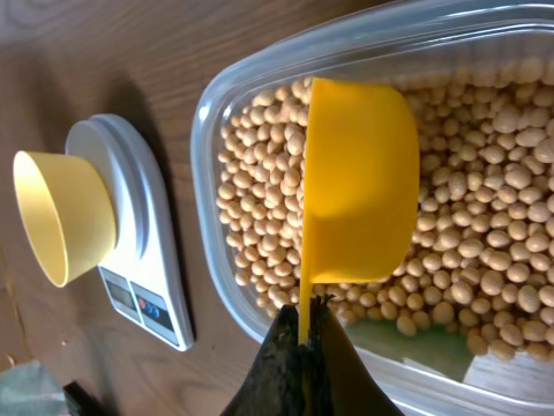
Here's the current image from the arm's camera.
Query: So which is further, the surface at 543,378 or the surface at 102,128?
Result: The surface at 102,128, it's more distant.
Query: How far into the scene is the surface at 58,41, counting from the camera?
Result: It's about 425mm away.
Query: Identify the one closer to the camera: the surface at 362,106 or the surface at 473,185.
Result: The surface at 362,106 sits closer.
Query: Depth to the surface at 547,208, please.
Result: That's 109mm.
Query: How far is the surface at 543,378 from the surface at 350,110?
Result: Around 93mm.
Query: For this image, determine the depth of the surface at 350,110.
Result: Close to 98mm.
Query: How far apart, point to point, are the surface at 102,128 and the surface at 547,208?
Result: 318mm or so.
